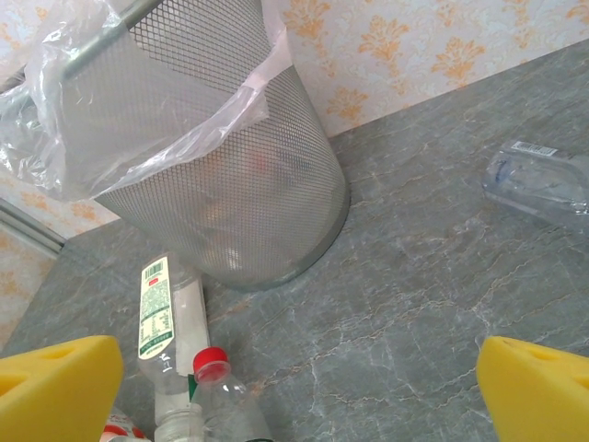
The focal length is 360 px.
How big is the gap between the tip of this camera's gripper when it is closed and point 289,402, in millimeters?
251

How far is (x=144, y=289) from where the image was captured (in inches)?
15.79

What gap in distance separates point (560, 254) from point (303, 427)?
0.25 metres

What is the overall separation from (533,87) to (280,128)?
29.5 cm

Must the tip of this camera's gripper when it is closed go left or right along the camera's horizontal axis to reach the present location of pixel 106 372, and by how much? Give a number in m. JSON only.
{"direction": "left", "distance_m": 0.047}

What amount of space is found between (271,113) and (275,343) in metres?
0.22

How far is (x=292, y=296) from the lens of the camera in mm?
380

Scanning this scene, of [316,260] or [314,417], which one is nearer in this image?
[314,417]

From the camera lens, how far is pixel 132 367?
431 millimetres

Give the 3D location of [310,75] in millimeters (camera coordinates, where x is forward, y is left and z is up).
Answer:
(465, -16, 184)

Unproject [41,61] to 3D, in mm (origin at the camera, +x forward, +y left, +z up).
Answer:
(183, 132, 81)

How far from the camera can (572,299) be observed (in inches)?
10.05

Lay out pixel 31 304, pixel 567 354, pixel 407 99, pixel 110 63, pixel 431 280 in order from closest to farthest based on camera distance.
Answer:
1. pixel 567 354
2. pixel 110 63
3. pixel 431 280
4. pixel 407 99
5. pixel 31 304

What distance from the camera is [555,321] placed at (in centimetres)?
25.2

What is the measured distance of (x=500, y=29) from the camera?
1.318ft

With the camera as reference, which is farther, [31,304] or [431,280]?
[31,304]

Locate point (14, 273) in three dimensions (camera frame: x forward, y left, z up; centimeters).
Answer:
(72.8, 58.0, -11.2)

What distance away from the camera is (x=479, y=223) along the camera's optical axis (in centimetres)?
32.7

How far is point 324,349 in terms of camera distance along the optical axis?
0.33m

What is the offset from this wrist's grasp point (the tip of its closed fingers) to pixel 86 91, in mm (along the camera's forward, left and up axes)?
(101, 115, 104)

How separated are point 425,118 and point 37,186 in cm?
40.8

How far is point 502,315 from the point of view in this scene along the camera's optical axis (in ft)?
0.89

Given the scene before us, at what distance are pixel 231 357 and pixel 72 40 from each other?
0.997 feet

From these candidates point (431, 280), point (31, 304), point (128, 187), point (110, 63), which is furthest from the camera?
point (31, 304)

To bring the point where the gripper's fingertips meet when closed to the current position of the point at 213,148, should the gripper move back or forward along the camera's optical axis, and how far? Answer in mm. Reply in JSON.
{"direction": "forward", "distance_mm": 154}

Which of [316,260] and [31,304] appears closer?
[316,260]

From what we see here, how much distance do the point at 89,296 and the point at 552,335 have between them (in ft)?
2.01
